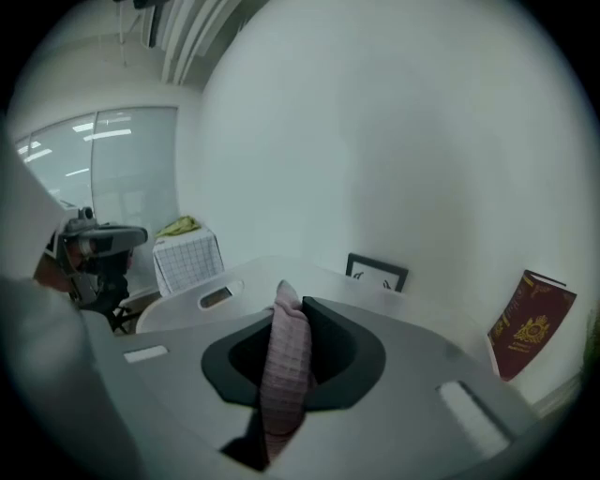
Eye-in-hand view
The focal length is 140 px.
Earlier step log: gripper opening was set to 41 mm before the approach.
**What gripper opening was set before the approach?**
The gripper opening was set to 41 mm.

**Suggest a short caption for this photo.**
Gripper holding a pinkish cloth

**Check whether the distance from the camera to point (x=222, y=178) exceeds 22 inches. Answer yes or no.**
Yes.

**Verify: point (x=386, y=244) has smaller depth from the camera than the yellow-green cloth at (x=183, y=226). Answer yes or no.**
Yes.

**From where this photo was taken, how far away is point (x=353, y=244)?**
14.3 inches.

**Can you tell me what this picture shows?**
A fisheye view from a gripper shows a pinkish cloth between its dark jaws, with a pale table, a checked cover, a black-framed picture and a dark red booklet-like item near a white wall.

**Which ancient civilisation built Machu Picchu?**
The Inca

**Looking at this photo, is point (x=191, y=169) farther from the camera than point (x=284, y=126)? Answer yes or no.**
Yes.

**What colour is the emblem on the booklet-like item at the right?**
The emblem is gold.

